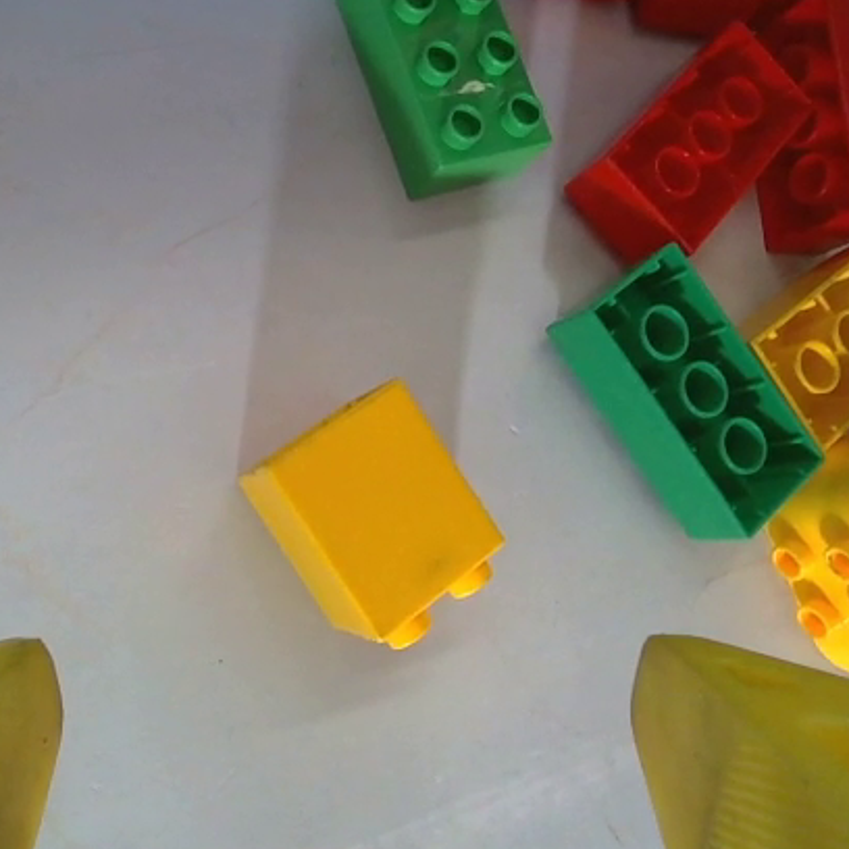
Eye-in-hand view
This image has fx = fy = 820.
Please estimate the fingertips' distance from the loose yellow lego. Estimated at 5.8 centimetres.
